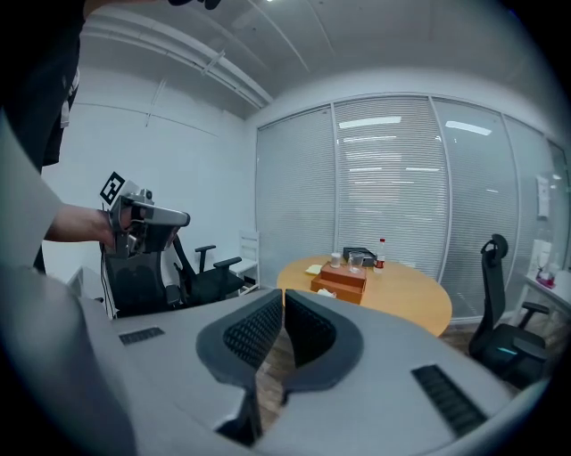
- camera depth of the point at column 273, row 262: 1.8 meters.
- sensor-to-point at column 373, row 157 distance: 1.1 meters.
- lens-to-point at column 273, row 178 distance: 1.7 meters.
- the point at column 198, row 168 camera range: 1.4 meters.
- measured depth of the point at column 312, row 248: 1.5 meters.
